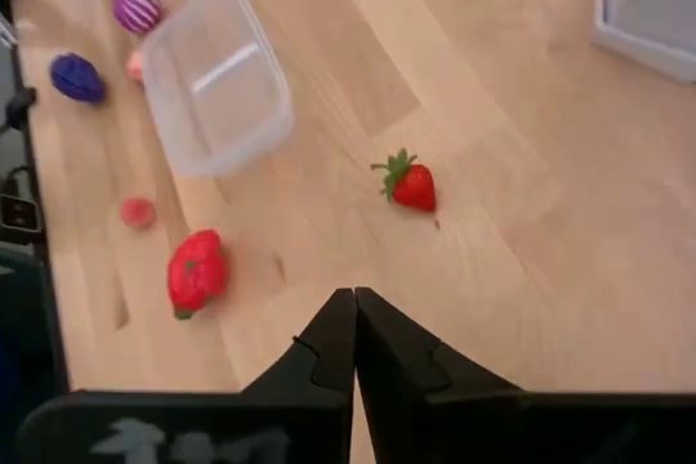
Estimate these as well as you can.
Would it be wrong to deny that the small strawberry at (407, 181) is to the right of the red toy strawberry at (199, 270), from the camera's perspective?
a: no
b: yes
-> b
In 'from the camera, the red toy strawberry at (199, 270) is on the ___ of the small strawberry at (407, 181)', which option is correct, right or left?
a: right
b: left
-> b
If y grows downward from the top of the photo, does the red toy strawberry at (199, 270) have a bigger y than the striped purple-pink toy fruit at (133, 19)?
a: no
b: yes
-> b
